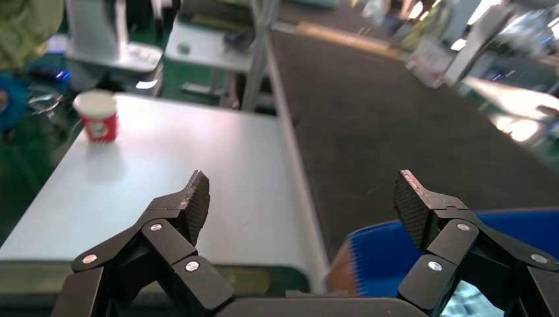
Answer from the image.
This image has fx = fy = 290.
Longest side of the cup — how long?
[A] 11.8 centimetres [B] 20.1 centimetres
A
What's the camera depth reading for the cup?
[A] 62.4 centimetres [B] 29.3 centimetres
A
